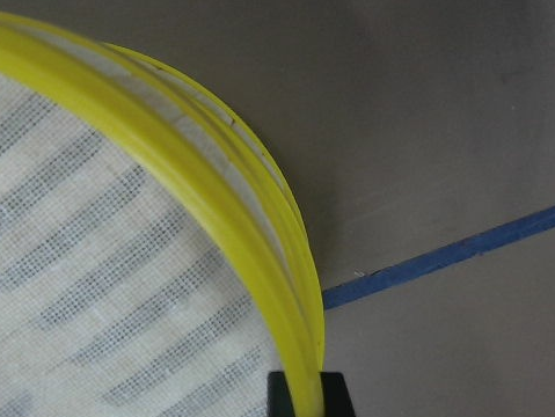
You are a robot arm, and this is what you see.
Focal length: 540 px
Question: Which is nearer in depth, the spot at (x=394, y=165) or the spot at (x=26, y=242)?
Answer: The spot at (x=26, y=242)

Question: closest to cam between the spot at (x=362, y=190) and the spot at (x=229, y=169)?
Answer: The spot at (x=229, y=169)

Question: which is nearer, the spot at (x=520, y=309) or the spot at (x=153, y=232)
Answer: The spot at (x=153, y=232)

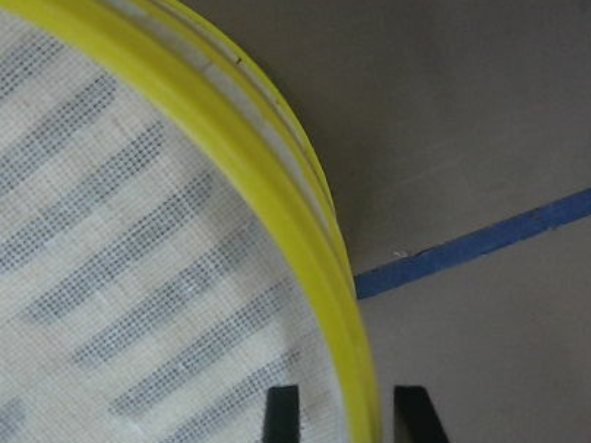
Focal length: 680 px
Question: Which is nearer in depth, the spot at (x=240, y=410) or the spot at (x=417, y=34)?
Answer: The spot at (x=240, y=410)

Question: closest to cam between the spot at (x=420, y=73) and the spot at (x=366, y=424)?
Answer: The spot at (x=366, y=424)

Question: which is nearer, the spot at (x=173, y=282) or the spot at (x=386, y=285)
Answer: The spot at (x=173, y=282)

